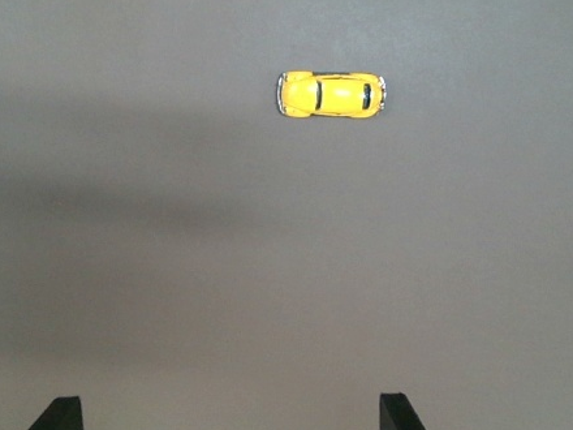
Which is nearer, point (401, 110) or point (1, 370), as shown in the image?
point (401, 110)

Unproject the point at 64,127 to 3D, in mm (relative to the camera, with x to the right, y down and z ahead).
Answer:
(-243, -96, 539)

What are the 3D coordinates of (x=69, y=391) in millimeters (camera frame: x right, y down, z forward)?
(-279, 227, 631)

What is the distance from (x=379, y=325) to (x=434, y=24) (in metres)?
0.346

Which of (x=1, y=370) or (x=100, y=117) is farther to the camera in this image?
(x=1, y=370)

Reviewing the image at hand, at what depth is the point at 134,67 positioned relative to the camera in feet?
1.722

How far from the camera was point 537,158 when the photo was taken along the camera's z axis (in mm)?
568

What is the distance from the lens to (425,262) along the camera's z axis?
598mm

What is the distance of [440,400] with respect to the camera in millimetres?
651

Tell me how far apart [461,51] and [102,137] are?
0.394 meters

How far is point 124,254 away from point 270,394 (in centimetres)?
25.5

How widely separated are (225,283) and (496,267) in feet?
1.051

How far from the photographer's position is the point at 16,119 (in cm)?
53.5

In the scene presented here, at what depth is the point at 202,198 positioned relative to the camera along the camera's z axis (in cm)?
56.7

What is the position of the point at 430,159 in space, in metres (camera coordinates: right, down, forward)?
(0.158, -0.061, 0.564)

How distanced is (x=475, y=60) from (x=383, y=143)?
0.418 ft

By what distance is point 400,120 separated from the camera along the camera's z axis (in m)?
0.551

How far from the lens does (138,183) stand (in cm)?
55.9

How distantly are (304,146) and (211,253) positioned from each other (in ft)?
0.535

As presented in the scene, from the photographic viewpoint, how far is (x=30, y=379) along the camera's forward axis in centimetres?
62.4

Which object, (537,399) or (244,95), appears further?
(537,399)
